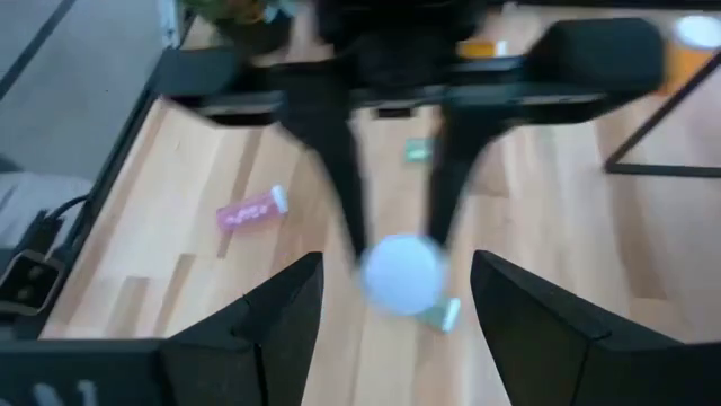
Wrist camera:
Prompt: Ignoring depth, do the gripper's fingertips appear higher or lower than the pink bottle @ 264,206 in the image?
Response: lower

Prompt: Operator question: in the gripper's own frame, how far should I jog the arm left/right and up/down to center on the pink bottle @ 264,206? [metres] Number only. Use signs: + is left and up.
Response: (0.105, -0.065)

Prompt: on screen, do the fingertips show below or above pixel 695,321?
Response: above

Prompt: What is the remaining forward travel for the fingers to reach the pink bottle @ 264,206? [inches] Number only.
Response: 8.8

